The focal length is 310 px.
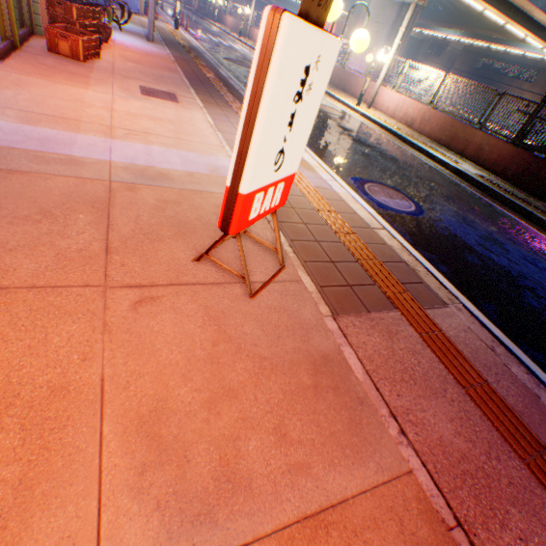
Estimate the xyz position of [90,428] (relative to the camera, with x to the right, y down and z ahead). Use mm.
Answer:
(-818, 698, 1414)

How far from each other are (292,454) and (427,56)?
79.7 m

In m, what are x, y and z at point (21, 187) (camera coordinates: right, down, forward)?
(-2.06, -0.70, 2.57)

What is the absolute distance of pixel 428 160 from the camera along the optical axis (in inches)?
399

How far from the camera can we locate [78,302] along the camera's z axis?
1896 millimetres

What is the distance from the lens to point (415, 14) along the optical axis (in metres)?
15.8

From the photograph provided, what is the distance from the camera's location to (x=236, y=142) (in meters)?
1.71

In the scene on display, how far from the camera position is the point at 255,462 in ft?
4.92

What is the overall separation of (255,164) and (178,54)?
11298mm

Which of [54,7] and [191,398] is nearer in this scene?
[191,398]

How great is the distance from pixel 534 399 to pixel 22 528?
3.22 m

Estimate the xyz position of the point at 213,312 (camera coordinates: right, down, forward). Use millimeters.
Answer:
(-406, 268, 2144)

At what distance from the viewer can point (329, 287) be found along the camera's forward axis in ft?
9.01

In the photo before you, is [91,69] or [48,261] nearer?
[48,261]

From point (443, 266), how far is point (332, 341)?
112 inches

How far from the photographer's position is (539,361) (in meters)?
3.20

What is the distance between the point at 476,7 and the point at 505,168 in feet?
52.1

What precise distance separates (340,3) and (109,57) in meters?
5.80

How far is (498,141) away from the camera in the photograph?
33.4ft

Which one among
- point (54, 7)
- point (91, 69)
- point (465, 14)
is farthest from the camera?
point (465, 14)

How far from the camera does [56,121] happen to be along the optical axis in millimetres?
3708

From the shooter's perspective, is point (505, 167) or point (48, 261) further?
point (505, 167)

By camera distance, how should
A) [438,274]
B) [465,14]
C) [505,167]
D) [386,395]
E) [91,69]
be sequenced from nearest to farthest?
[386,395] < [438,274] < [91,69] < [505,167] < [465,14]
